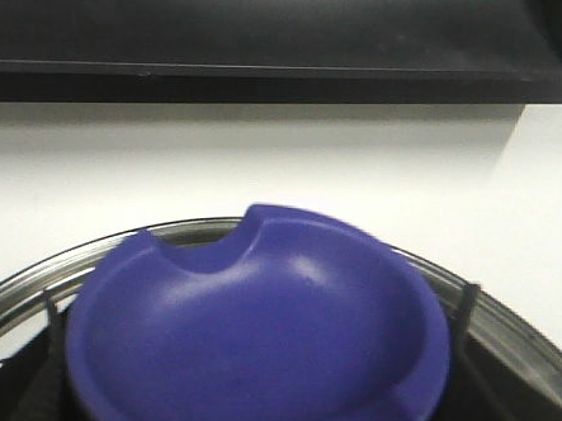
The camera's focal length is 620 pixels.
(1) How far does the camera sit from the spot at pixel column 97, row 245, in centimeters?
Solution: approx. 21.8 cm
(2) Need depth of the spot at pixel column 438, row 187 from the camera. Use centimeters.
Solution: approx. 50.7 cm
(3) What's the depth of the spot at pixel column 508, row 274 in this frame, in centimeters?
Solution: approx. 55.6 cm
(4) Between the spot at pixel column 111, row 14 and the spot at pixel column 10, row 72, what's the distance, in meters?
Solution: approx. 0.068 m
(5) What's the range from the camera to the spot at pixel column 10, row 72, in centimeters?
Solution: approx. 31.2 cm
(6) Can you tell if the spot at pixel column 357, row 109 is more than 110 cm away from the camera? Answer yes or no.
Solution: no
